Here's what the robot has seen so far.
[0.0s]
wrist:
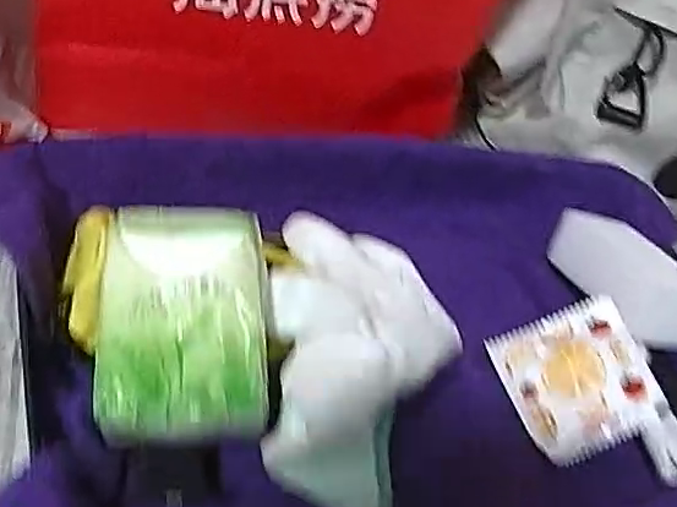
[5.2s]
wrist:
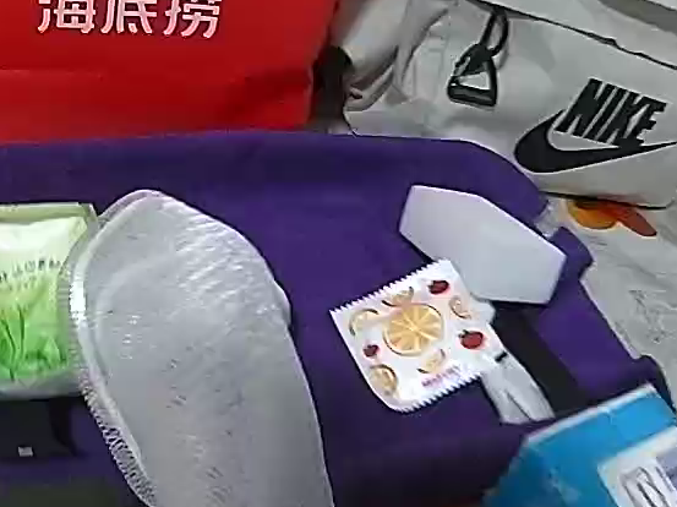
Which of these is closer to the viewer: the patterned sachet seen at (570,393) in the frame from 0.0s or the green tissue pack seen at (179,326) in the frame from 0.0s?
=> the green tissue pack
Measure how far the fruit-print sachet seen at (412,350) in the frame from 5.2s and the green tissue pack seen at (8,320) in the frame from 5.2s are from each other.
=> approx. 0.181 meters
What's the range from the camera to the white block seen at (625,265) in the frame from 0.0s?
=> approx. 0.323 meters
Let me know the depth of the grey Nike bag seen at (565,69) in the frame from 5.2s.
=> approx. 0.413 meters
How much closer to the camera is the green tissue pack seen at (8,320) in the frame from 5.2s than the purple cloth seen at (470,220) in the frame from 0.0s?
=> 0.113 meters
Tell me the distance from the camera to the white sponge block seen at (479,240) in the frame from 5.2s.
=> approx. 0.363 meters
